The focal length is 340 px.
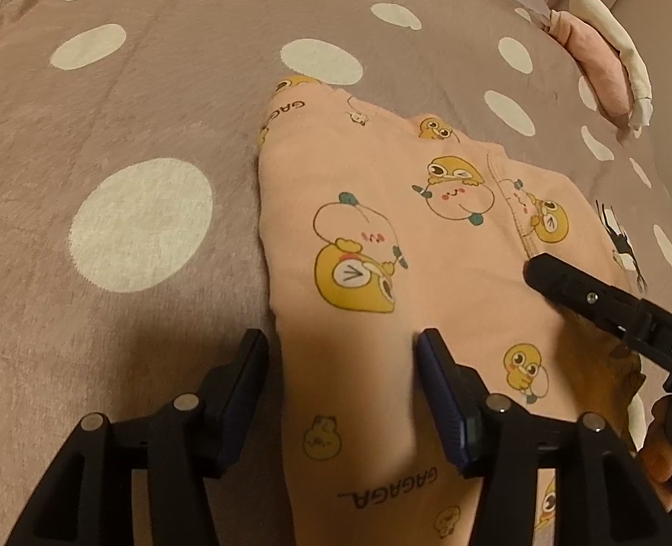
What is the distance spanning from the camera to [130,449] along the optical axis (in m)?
0.064

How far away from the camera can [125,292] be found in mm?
112

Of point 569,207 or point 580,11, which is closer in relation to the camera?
point 569,207

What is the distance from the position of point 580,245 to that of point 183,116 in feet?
0.757

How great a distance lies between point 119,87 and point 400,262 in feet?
0.648

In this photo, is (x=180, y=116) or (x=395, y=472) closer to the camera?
(x=395, y=472)

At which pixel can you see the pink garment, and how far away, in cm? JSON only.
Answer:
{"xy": [401, 234], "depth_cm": 13.4}

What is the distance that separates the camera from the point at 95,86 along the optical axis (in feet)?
0.495

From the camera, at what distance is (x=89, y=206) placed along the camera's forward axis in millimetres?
122

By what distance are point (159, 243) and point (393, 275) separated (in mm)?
94

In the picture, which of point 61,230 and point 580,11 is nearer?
point 61,230

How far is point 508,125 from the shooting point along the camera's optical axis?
0.270 metres

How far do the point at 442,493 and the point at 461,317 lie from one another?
6.8cm

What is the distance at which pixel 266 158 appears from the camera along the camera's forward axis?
0.136 metres

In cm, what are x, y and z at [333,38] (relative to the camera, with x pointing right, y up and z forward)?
(-0.4, 20.9, 25.0)

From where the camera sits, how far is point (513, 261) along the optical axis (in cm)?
14.8

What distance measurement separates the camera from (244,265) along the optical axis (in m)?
0.133

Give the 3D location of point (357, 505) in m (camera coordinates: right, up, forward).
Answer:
(0.006, -0.068, 0.081)

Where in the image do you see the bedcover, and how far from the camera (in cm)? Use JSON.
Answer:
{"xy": [125, 112], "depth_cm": 14.9}
